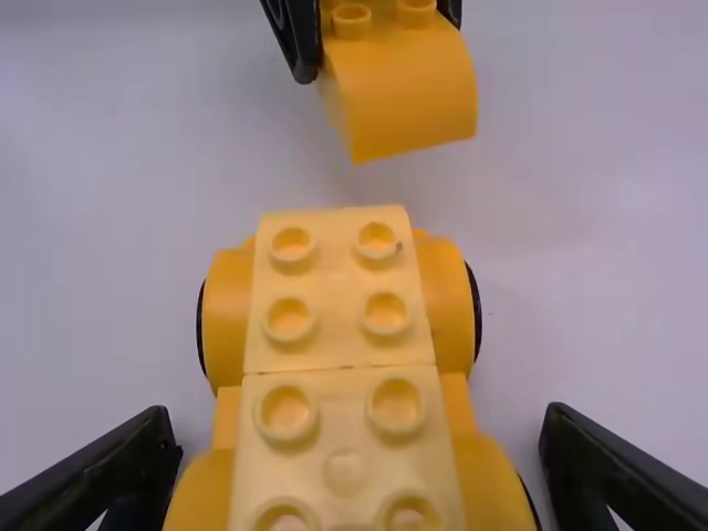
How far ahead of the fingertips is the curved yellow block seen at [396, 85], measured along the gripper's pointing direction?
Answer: 3.6 cm
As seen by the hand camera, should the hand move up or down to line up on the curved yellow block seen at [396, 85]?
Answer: up
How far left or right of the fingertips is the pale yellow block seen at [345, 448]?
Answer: 0.2 cm left
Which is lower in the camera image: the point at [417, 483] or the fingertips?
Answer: the point at [417, 483]
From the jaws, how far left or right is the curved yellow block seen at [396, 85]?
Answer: 0.8 cm right
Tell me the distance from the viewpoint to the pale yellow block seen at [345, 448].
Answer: 6.2 cm
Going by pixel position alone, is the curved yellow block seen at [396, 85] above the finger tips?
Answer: yes
